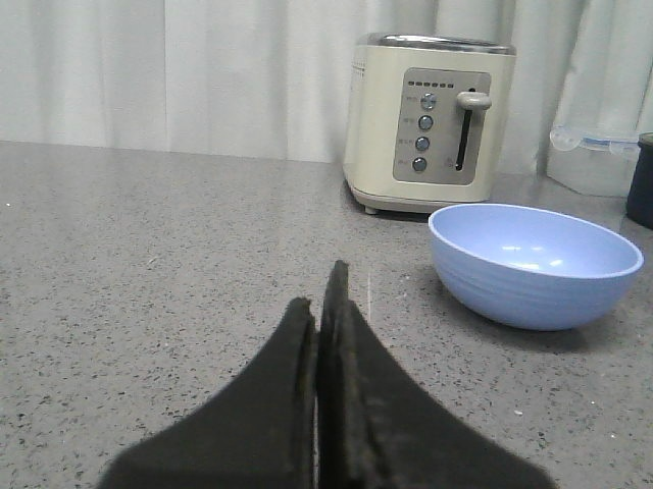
Q: How far does the arm still need to advance before the fingertips are even with the blue bowl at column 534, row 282 (centimeters)? Round it.
A: About 16 cm.
Q: What is the lateral distance, with direction, from the gripper tips to the blue bowl (centimeters)? Round it.
A: Right: 12 cm.
